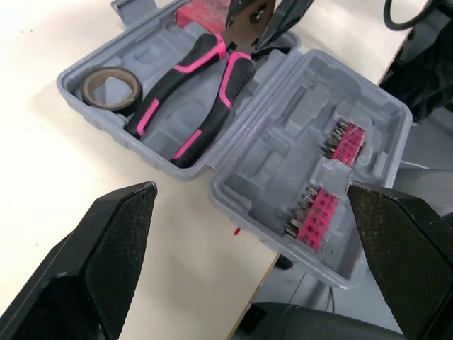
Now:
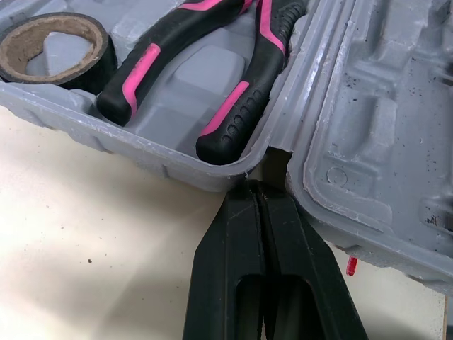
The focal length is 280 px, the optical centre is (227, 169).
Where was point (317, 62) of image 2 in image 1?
[244, 127]
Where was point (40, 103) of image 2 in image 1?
[104, 121]
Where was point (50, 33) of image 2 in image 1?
[109, 77]
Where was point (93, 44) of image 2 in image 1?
[132, 90]
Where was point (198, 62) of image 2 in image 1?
[185, 111]
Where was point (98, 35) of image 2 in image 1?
[135, 85]
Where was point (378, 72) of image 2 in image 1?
[282, 136]
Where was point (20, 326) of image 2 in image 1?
[78, 218]
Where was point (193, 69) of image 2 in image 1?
[181, 114]
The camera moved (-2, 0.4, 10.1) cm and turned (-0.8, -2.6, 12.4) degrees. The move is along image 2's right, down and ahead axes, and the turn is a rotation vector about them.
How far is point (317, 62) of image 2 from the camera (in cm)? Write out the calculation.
Match in image 1: (244, 127)
Lens distortion: small
With the camera's turn undone = (244, 127) rotated by (0.8, 2.6, -12.4) degrees = (247, 119)
Shift in x = 247 - 317 = -70 px
Pixels from centre = 247 - 227 = 20 px
Depth = (focal length * move right - pixels from centre * move ahead) / shift = (280 * (-2) - 20 * 10.1) / (-70) = (-560 - 202) / (-70) = -762 / (-70) = 10.9 cm
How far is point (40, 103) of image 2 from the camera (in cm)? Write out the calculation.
Match in image 1: (104, 121)
Lens distortion: small
With the camera's turn undone = (104, 121) rotated by (0.8, 2.6, -12.4) degrees = (111, 144)
Shift in x = 111 - 40 = 71 px
Pixels from centre = 111 - 227 = -116 px
Depth = (focal length * move right - pixels from centre * move ahead) / shift = (280 * (-2) - (-116) * 10.1) / 71 = (-560 - (-1171.6)) / 71 = 611.6 / 71 = 8.6 cm
